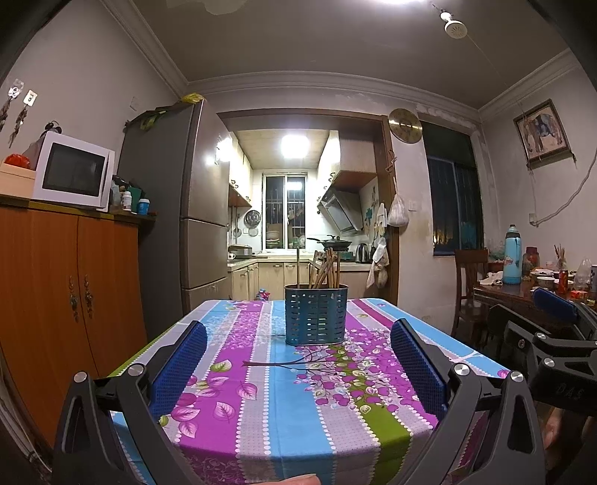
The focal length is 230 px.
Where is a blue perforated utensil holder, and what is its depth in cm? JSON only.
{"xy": [316, 313], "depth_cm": 51.5}
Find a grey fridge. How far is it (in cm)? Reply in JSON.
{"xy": [177, 160], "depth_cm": 101.4}
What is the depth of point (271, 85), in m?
1.63
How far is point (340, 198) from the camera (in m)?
2.58
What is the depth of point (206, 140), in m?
1.12
